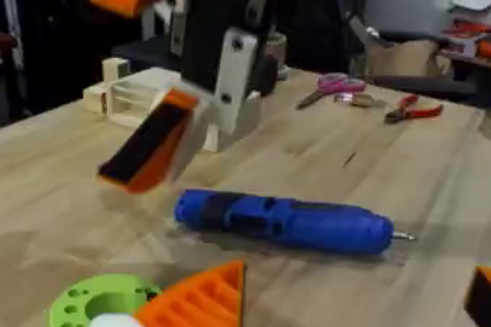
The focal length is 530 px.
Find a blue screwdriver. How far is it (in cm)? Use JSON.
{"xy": [342, 229], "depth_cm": 47.4}
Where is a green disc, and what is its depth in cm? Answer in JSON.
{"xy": [118, 292], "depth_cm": 40.6}
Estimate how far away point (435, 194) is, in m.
0.616
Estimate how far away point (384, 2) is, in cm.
245.3
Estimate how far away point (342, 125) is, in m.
0.788
